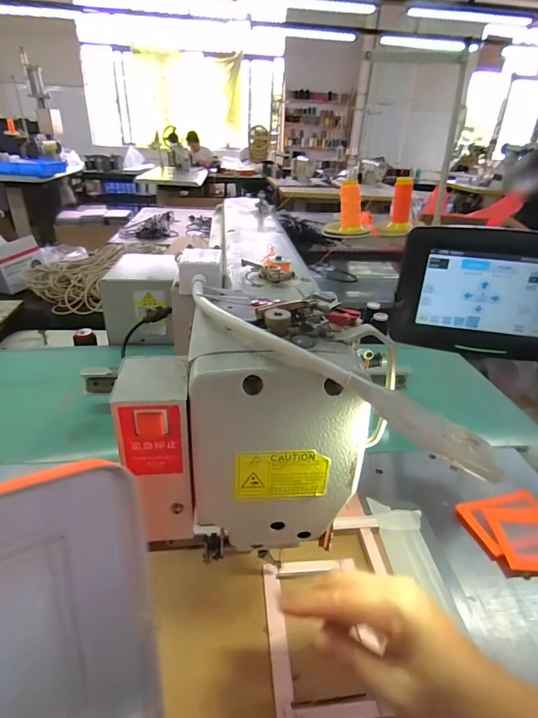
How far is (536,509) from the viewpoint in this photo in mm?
449

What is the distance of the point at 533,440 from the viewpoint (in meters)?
0.711

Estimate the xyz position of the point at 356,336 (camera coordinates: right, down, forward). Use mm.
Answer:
(59, -15, 267)

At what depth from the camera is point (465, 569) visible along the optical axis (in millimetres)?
399

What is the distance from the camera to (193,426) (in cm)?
23.8

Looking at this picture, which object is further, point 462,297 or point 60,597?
point 462,297

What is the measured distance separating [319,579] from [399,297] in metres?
0.308

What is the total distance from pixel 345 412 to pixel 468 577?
0.283 meters

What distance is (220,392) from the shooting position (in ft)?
0.756

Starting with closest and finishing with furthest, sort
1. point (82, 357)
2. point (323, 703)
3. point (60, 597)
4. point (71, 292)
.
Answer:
1. point (60, 597)
2. point (323, 703)
3. point (82, 357)
4. point (71, 292)

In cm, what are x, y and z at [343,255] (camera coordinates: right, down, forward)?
(32.0, -44.3, 168.3)

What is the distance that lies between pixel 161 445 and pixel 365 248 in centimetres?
151.5

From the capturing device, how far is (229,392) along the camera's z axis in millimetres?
230

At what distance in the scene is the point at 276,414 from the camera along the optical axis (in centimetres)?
23.9

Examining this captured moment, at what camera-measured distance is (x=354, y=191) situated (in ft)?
3.020

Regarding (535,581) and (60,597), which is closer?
(60,597)

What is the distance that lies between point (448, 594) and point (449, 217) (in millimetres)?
1190

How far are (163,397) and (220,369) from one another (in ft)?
0.118

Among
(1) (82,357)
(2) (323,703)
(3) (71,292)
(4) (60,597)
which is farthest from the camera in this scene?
(3) (71,292)

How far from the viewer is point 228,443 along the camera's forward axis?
0.789ft

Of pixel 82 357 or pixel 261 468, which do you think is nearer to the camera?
pixel 261 468

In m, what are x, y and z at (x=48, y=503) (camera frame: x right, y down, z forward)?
(-0.108, 0.071, 0.193)

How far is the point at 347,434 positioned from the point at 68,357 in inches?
26.91
